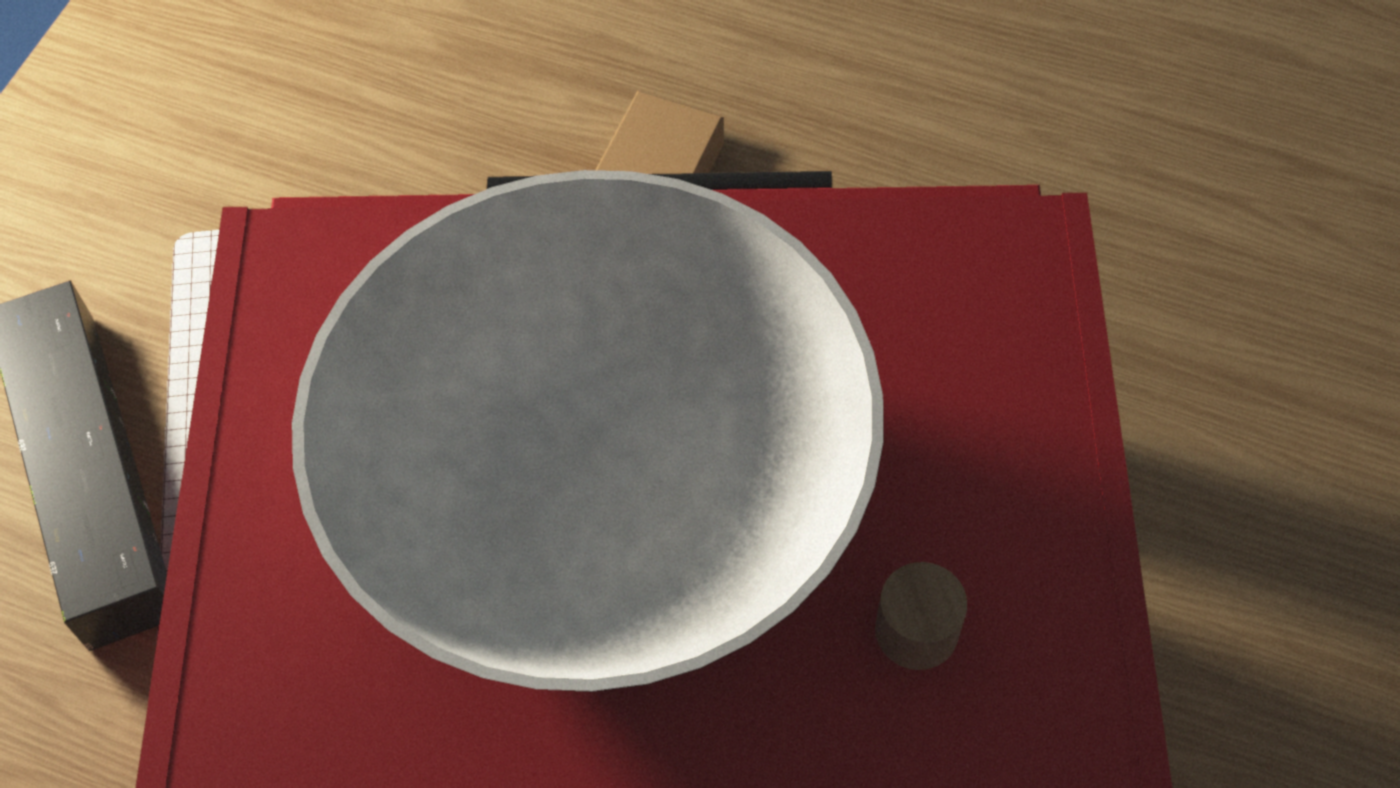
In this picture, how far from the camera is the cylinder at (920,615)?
I'd say 46 cm.
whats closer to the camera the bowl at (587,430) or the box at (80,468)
The nearer one is the bowl.
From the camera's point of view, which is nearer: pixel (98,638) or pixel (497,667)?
Pixel (497,667) is nearer the lens.
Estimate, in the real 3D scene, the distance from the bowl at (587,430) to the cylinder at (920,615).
Just about 11 cm.
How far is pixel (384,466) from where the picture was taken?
49 cm or so.
